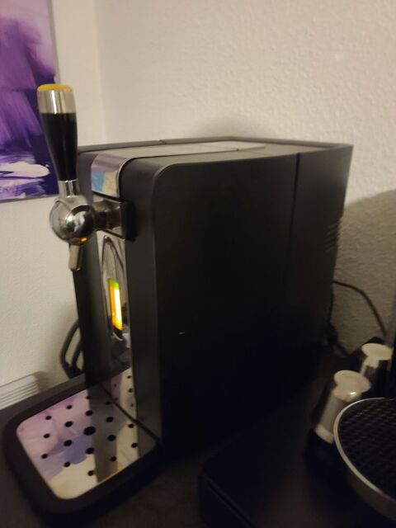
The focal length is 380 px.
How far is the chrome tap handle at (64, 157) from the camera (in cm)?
40.1
